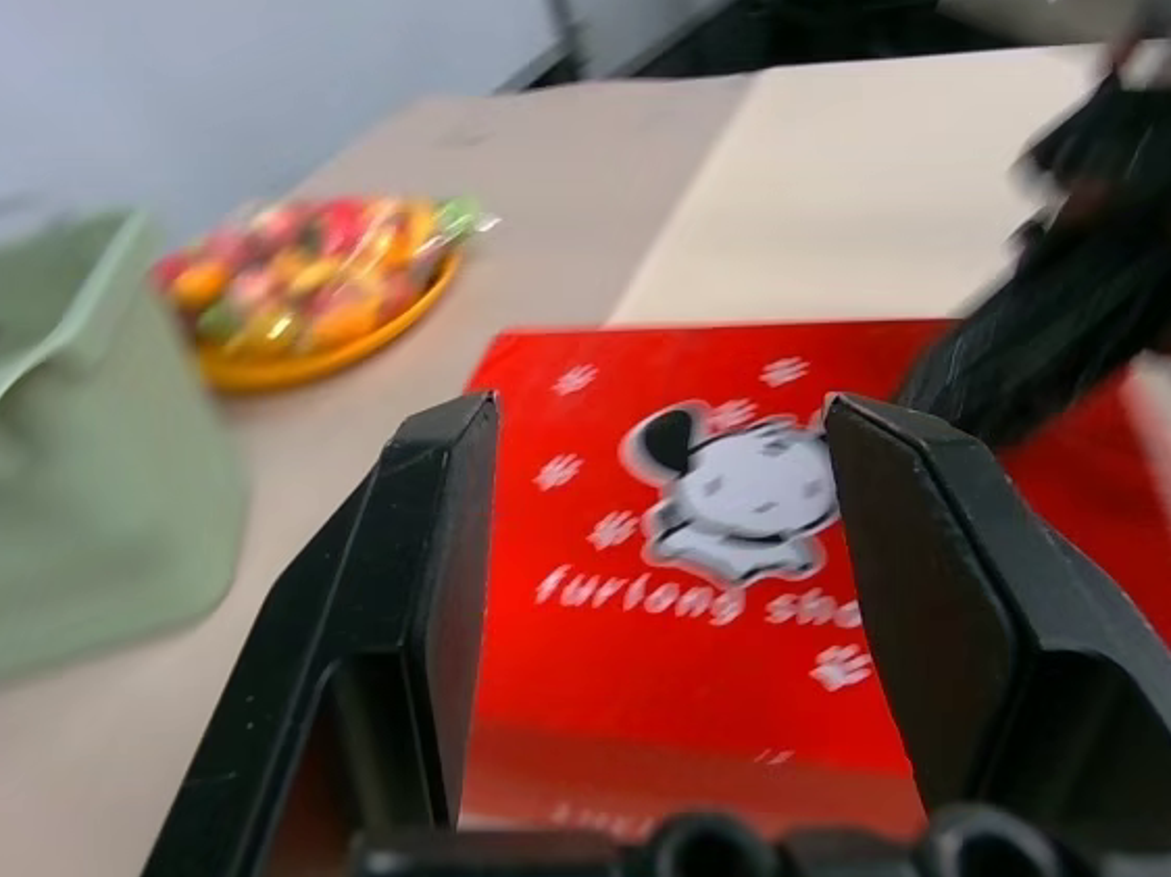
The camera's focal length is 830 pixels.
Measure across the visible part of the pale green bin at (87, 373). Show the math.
True size ≈ 18.7 cm
Edge pixels: (87, 217), (87, 650)
Size in the image = 650 − 217 = 433 px
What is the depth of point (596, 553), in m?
0.234
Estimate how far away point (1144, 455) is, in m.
0.203
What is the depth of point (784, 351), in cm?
28.1
